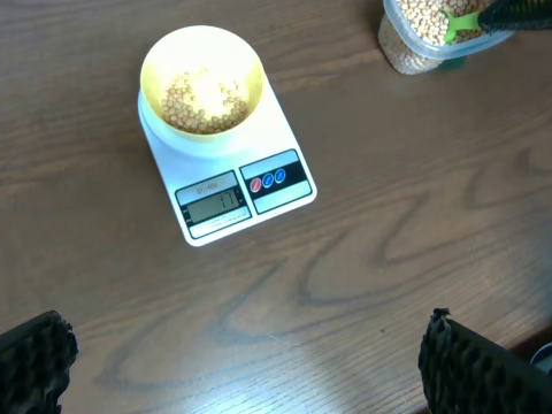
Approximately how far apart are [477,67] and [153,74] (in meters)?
0.424

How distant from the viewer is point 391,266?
42.3 cm

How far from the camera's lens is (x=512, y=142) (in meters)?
0.493

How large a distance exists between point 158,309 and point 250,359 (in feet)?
0.344

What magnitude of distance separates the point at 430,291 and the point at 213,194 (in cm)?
26.1

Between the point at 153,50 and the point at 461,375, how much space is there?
36.5 cm

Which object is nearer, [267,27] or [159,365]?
[159,365]

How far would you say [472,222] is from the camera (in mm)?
453

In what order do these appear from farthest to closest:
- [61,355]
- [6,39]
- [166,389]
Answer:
[6,39] → [166,389] → [61,355]

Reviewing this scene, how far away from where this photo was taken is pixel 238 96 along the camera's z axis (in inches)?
15.52

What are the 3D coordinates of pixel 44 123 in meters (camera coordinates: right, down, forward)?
(-0.258, -0.093, 0.397)

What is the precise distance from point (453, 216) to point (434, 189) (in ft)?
0.128

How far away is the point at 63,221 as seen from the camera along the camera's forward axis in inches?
14.75

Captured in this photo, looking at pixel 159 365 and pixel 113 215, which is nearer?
pixel 159 365

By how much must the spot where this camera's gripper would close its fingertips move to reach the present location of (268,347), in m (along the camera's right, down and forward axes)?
(-0.001, 0.109, 0.283)

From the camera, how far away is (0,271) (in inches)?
13.87

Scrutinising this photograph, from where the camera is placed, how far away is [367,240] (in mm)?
425

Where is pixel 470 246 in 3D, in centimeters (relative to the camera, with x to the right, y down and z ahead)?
(22.4, 4.6, 44.5)

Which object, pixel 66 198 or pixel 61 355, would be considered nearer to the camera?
pixel 61 355

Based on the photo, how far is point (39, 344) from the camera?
0.077 m

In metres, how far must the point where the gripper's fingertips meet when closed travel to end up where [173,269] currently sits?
0.305

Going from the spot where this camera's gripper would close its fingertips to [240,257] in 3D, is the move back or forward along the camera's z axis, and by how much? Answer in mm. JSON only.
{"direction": "forward", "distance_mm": 302}

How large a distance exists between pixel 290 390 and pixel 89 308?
0.708 ft

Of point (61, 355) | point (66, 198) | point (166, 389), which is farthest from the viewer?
point (66, 198)

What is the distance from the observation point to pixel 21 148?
386mm

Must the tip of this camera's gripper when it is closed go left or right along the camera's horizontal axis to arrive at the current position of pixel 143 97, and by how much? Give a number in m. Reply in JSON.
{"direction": "left", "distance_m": 0.116}

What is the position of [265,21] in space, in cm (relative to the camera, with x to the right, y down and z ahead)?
(-1.5, -23.9, 48.0)
